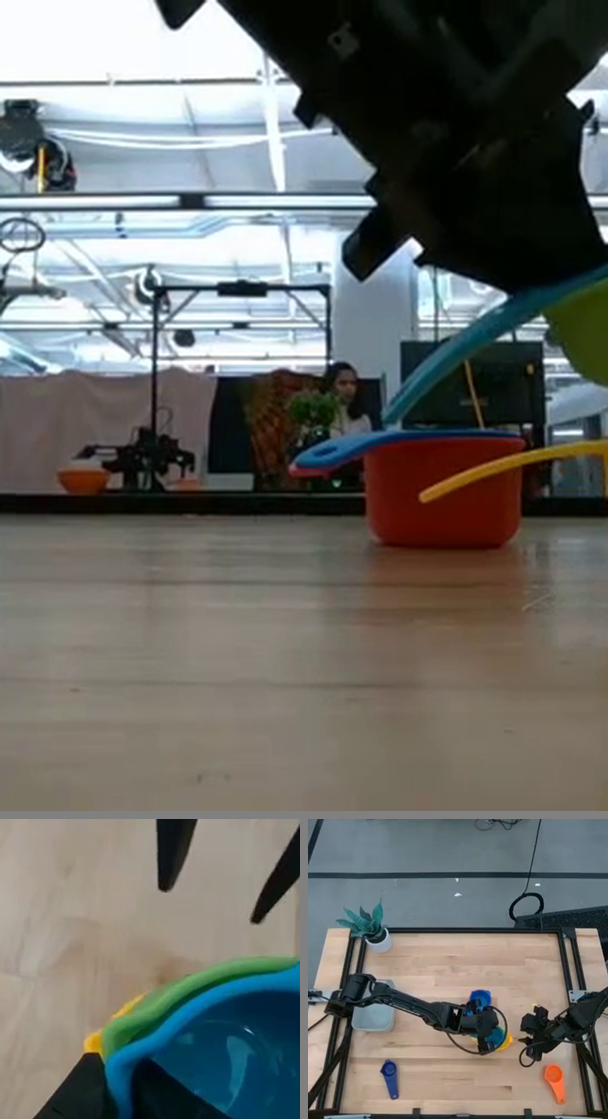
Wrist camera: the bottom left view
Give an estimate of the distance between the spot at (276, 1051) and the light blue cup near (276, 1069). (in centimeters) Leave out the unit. 0.6
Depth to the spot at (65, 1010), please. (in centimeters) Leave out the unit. 21.1
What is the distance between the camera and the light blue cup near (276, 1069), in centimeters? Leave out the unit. 12.3
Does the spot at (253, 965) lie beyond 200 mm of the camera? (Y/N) N.
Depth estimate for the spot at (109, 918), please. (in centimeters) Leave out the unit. 24.5
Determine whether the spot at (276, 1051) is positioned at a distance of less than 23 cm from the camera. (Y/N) Y.
